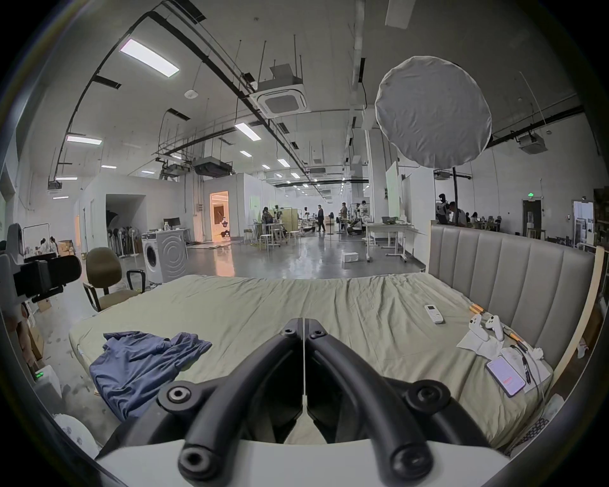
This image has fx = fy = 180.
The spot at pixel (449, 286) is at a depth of 3 feet.
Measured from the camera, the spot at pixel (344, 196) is 25 feet away.
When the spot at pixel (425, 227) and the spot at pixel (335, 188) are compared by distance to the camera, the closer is the spot at pixel (425, 227).
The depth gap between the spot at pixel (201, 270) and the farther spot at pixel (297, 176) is 15 feet.
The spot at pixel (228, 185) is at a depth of 24 feet.
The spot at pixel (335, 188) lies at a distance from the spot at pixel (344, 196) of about 2 feet.
